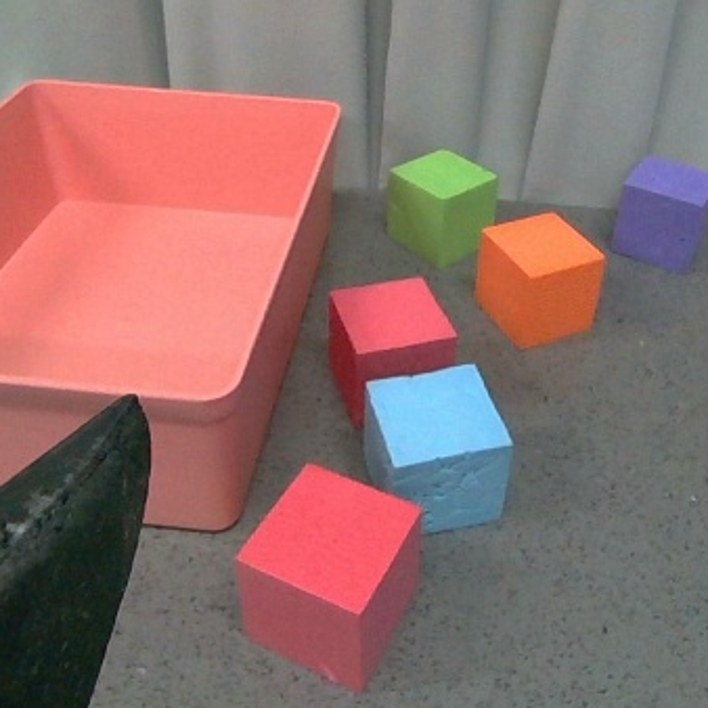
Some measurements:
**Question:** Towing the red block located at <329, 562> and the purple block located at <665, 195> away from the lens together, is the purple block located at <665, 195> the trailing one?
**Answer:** no

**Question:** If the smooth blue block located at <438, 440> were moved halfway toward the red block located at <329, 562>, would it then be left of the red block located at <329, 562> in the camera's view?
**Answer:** no

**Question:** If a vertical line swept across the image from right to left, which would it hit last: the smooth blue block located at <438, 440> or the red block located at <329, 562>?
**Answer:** the red block

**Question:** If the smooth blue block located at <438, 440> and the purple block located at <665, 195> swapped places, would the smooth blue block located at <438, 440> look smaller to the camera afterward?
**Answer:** yes

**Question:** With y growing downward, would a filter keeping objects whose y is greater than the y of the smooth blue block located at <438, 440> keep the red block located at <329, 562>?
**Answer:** yes

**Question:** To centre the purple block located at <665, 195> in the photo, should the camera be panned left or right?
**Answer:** right

